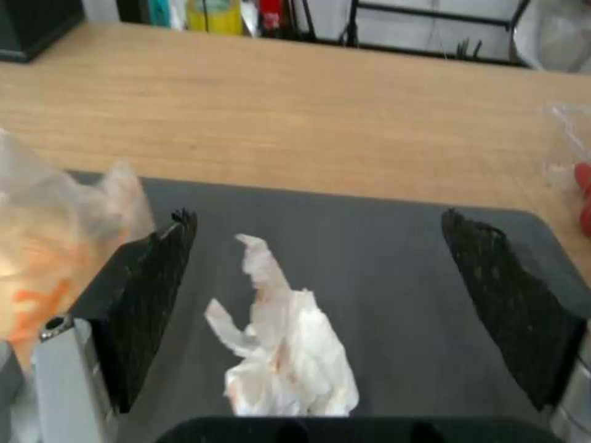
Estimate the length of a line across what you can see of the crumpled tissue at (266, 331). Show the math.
Real span ≈ 5.1 cm
Endpoints: (222, 343), (327, 316)
Apparent span = √((327 - 222)² + (343 - 316)²) = 108 px
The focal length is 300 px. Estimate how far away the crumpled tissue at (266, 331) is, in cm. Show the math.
Distance from the camera = focal length · real span / apparent span = 300 · 5.1 / 108 = 14.2 cm
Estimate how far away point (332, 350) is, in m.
0.138
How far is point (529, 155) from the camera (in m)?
0.316
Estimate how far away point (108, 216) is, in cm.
13.8
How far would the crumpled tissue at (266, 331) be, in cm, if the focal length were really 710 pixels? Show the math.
Distance from the camera = focal length · real span / apparent span = 710 · 5.1 / 108 = 33.5 cm
